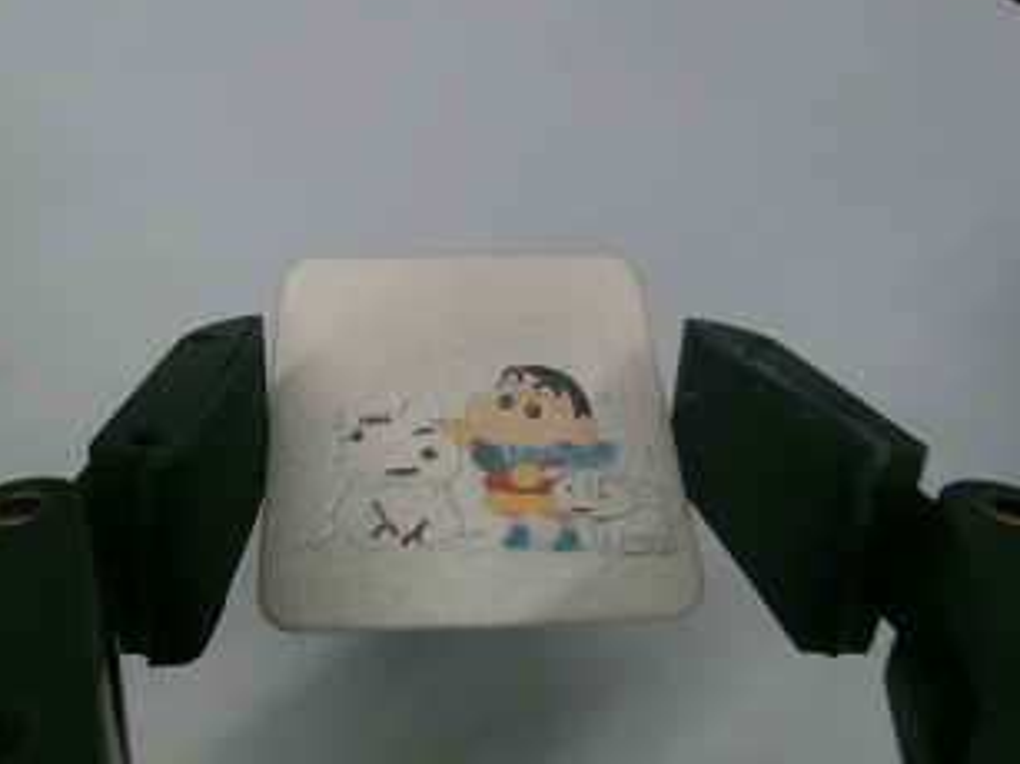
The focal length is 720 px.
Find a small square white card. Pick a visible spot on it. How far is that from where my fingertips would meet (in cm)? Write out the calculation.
Where the fingertips would meet: at (490, 378), depth ≈ 11.2 cm
Small square white card: at (476, 496), depth ≈ 8.7 cm
Forward = object depth − fingertip depth = 8.7 − 11.2 = -2.5 cm
Right of the fingertips ≈ -0.4 cm
Down from the fingertips ≈ 1.4 cm
Distance = √(forward² + right² + down²) = √((-2.5)² + (-0.4)² + 1.4²) = 2.9 cm
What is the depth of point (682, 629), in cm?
13.8
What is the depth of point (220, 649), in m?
0.131
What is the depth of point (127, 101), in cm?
20.2
